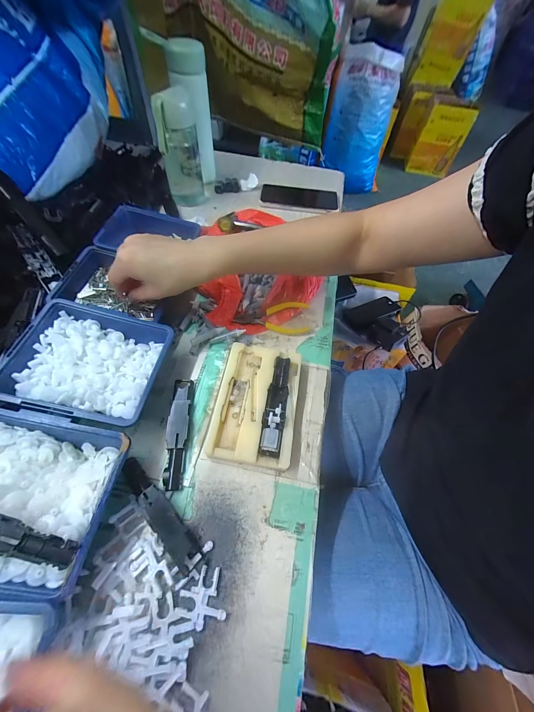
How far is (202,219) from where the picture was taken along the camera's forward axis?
0.491 meters

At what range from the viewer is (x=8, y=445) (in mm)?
237

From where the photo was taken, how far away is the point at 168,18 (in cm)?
53.4

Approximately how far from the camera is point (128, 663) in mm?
197

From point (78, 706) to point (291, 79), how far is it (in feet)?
3.032

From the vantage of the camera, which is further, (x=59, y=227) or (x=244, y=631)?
(x=59, y=227)

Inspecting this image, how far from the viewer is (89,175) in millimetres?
515

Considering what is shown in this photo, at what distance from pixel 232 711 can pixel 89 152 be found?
2.411 ft

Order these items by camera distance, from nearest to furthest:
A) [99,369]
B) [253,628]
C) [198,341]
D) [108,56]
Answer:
[253,628]
[99,369]
[198,341]
[108,56]

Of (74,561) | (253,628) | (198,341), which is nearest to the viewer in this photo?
(74,561)

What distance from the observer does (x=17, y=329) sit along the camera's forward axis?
0.293 meters

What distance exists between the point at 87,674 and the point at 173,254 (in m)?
0.305

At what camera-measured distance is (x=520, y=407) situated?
18.6 centimetres

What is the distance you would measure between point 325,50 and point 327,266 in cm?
53.3

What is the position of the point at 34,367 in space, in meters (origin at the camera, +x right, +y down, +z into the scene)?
(-0.237, 0.012, 0.272)

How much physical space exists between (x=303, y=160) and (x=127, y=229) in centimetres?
158.3

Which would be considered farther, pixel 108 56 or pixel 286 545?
pixel 108 56

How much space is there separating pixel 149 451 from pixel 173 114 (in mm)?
490

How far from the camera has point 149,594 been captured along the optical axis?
0.739 ft

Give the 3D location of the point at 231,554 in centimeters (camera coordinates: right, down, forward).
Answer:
(-3.3, 18.3, 24.6)

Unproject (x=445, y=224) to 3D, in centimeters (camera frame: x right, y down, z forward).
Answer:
(17.4, -12.9, 26.0)

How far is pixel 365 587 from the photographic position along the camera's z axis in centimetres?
27.8

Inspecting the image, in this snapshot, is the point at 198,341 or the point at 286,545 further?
the point at 198,341
